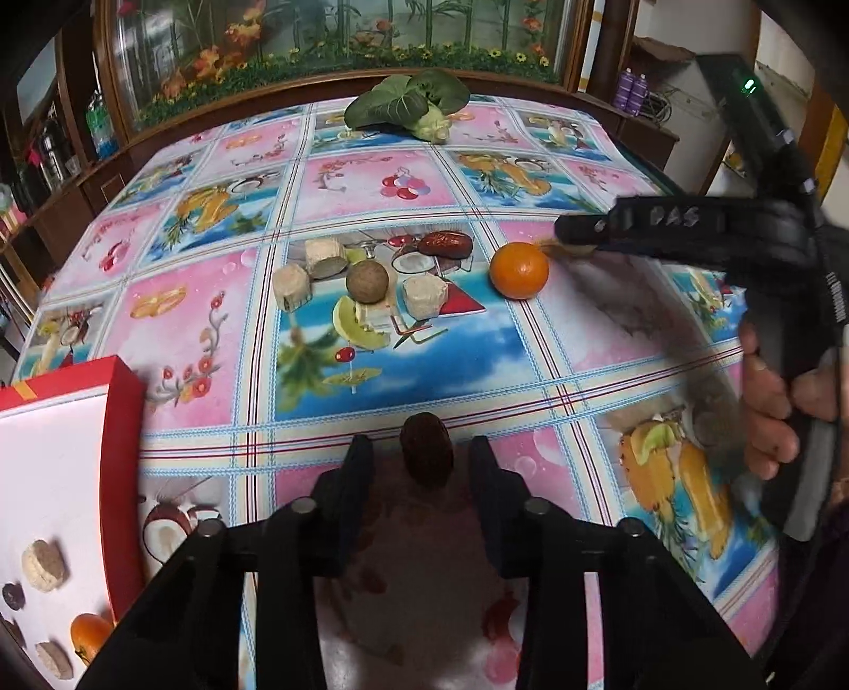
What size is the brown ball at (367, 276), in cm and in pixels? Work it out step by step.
True span ≈ 2.3 cm
Edges: (367, 259), (367, 303)
Span in the image = 303 - 259 = 44 px
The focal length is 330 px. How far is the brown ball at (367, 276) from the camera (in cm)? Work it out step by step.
Depth = focal length · true span / span in the image = 330 · 2.3 / 44 = 17.2 cm
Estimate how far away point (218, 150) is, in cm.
31.2
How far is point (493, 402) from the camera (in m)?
0.144
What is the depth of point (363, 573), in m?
0.102
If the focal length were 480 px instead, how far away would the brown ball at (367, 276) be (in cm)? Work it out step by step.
Depth = focal length · true span / span in the image = 480 · 2.3 / 44 = 25.1 cm
